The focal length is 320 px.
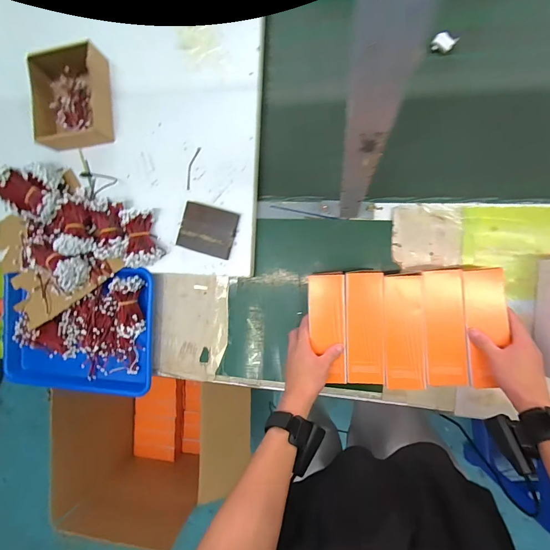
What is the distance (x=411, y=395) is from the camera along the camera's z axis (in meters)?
0.560

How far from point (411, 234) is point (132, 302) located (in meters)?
0.509

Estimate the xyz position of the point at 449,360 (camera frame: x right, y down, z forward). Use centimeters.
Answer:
(25.9, 12.6, 48.1)

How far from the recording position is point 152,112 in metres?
0.607

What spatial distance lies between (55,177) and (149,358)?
38.0cm

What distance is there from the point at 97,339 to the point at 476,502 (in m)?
0.652

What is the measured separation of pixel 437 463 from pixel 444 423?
0.824ft

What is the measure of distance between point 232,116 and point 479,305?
20.16 inches

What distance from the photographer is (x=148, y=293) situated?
608 millimetres

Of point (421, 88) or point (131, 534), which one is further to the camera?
point (131, 534)

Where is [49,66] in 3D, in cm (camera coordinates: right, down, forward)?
(-42.2, -39.1, 60.8)

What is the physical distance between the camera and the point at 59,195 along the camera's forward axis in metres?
0.596

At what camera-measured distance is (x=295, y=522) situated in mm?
421

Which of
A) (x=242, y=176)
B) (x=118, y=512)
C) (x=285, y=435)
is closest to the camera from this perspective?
(x=285, y=435)

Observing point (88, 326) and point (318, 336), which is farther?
point (88, 326)

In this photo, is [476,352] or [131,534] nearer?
[476,352]

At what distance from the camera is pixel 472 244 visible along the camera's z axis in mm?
529

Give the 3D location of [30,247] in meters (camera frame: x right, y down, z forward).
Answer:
(-0.434, -0.049, 0.575)

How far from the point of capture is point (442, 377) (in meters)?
0.483

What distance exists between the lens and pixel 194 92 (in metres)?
0.596

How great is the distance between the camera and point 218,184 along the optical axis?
0.583 metres

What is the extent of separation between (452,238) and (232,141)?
16.24 inches

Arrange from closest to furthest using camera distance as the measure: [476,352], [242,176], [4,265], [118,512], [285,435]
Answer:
1. [285,435]
2. [476,352]
3. [242,176]
4. [4,265]
5. [118,512]
